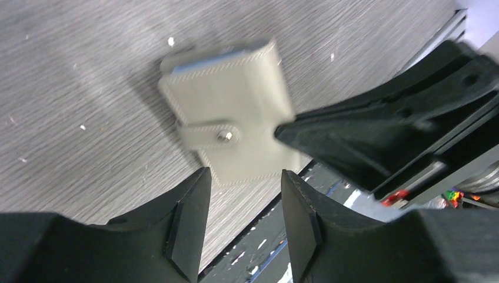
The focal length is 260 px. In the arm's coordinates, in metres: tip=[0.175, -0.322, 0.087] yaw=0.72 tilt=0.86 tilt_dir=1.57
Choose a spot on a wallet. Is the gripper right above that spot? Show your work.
Wallet: pixel (222, 85)
Spot straight below the gripper: (201, 152)
Gap right in the image ~ 0.000 m
Gap up in the image ~ 0.049 m
Image right, in the arm's axes = (cos(yaw), sin(yaw)) = (cos(0.72), sin(0.72)) = (0.752, 0.659)
Image up, in the arm's axes = (-sin(yaw), cos(yaw)) = (-0.659, 0.752)
Move = gap right * image right + gap up * image up = 0.000 * (0.752, 0.659) + 0.049 * (-0.659, 0.752) = (-0.032, 0.037) m
New position = tip + move = (0.175, -0.322) + (-0.032, 0.037) = (0.143, -0.285) m
Length of the move = sqrt((-0.032)**2 + 0.037**2) = 0.049 m
Lined up (within 0.02 m)? 0.049 >= 0.02, so no
